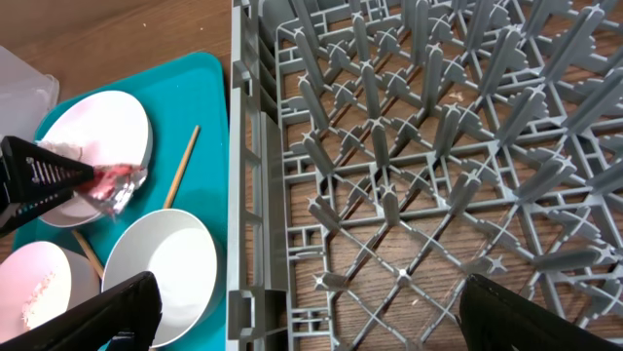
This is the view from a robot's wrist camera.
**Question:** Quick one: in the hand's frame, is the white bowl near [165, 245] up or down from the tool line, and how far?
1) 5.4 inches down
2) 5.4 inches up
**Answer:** 1

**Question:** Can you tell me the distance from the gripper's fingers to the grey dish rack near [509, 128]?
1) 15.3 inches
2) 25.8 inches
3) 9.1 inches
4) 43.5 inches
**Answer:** 3

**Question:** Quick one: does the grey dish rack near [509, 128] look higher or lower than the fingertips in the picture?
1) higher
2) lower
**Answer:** 1

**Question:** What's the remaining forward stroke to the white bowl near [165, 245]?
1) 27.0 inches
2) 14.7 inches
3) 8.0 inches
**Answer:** 3

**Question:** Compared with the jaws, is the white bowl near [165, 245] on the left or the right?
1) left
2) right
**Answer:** 1

